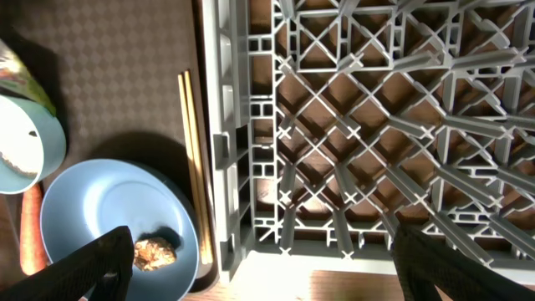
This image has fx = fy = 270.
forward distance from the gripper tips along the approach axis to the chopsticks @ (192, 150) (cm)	21.9
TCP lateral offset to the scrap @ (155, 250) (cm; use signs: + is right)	-13.8
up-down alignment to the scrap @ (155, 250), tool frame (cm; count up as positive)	-18.2
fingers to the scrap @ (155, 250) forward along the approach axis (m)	0.180
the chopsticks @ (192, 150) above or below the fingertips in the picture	above
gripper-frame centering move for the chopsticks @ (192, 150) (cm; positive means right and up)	[-8.7, -6.4]
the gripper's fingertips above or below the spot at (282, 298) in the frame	above
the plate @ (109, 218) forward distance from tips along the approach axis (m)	0.219
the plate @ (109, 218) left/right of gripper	left
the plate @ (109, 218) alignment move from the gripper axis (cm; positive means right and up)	[-21.1, -16.5]
